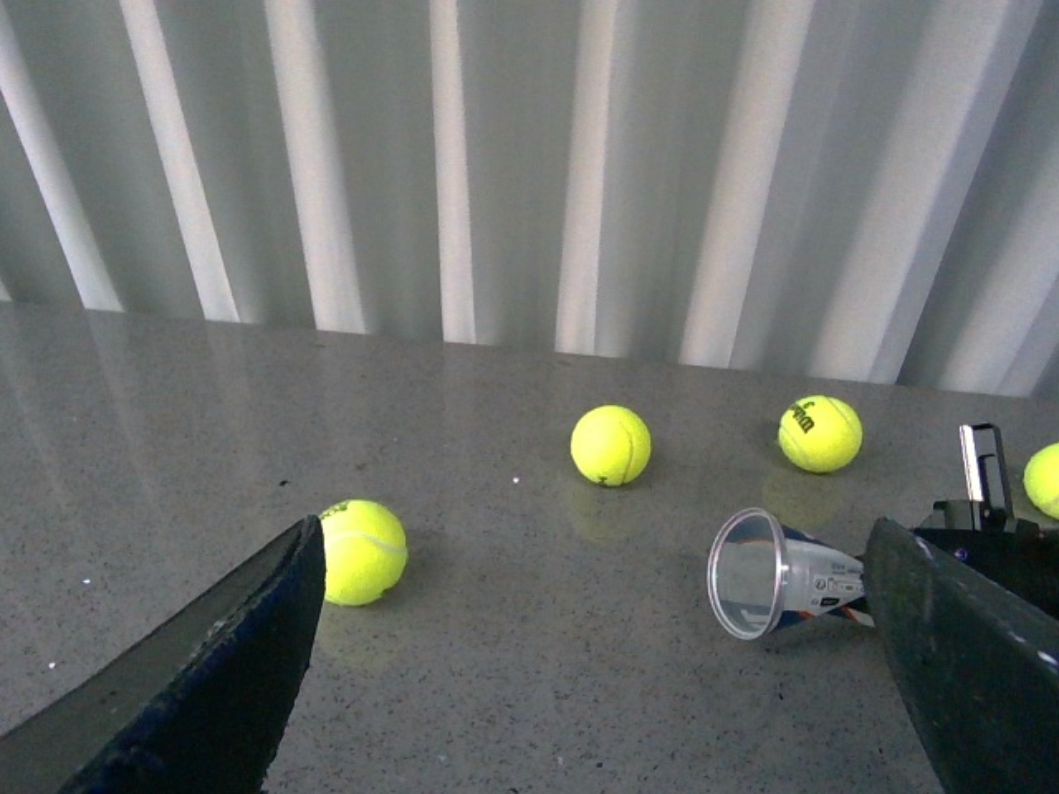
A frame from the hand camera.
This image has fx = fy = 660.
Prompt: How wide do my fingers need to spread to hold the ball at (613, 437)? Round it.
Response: 6cm

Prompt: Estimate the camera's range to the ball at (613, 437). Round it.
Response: 53cm

